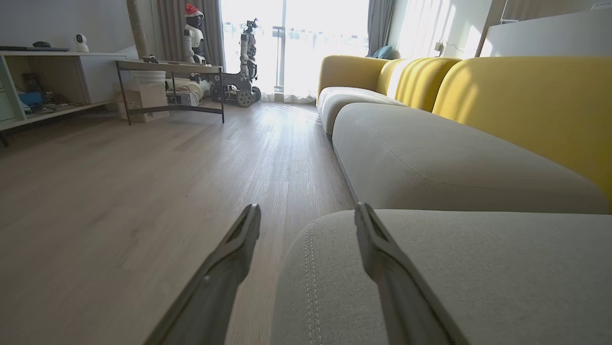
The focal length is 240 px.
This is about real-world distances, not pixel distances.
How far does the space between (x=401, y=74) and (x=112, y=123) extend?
2487 millimetres

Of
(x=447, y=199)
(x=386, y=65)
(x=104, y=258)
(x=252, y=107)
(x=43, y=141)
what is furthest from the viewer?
(x=252, y=107)

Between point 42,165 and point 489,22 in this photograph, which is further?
point 489,22

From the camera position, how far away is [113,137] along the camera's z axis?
1681 millimetres

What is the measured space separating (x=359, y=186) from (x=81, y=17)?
2.724 metres

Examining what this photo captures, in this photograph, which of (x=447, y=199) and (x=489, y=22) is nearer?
(x=447, y=199)

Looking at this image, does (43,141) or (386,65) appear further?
(386,65)

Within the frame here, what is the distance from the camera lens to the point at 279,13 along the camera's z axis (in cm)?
337.8

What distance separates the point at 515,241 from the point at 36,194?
1.541 m

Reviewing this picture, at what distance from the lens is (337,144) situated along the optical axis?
136.2 centimetres

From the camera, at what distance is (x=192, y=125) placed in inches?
82.08

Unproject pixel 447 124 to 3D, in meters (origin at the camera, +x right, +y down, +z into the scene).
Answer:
(0.590, -0.197, 0.980)

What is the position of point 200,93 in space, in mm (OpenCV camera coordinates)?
(-1320, -997, 3015)

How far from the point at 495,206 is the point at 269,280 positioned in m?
0.574

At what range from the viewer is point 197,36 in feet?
9.100

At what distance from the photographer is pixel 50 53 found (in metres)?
1.387

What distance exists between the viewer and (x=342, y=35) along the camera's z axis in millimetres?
3468

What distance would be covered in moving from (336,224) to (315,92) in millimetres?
3670

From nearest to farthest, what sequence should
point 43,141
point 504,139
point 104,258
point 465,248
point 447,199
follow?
1. point 465,248
2. point 447,199
3. point 104,258
4. point 504,139
5. point 43,141

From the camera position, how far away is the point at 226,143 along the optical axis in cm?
172.4

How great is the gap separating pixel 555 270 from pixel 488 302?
11.2 centimetres

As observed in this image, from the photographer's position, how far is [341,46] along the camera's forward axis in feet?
11.554

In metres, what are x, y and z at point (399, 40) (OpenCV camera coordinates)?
(1.185, -1.651, 2.962)
